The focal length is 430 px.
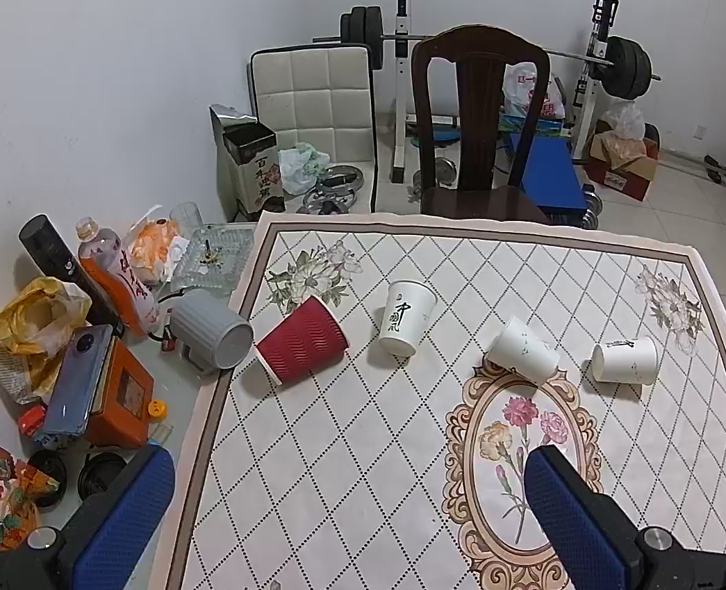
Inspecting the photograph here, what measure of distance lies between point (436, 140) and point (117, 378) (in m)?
2.188

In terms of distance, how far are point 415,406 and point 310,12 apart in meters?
2.128

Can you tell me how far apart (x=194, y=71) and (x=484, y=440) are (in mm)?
1062

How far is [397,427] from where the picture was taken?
532 mm

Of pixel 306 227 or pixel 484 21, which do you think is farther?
pixel 484 21

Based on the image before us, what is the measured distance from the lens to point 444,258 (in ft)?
2.363

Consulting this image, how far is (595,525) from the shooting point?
0.077m

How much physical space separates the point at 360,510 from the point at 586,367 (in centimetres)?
38.4

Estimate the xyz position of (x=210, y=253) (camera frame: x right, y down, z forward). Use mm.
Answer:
(-277, -77, 742)

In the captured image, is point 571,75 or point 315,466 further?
point 571,75

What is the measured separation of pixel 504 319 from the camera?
63.5 cm

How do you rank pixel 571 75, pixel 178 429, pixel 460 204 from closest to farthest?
pixel 178 429 → pixel 460 204 → pixel 571 75

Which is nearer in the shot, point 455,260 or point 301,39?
point 455,260

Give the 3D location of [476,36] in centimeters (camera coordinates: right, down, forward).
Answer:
(33.7, -76.2, 105.5)

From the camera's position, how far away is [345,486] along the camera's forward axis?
484 millimetres

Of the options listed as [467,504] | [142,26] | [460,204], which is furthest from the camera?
[460,204]

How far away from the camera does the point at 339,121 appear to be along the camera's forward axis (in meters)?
1.384

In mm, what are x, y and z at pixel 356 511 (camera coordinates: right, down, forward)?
(-7, 259, 464)

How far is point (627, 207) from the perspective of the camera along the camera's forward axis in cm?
194.9

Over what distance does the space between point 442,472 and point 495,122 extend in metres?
1.099

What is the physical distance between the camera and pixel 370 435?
52.8cm

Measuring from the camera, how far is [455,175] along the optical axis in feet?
6.461

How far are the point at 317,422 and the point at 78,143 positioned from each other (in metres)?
0.610
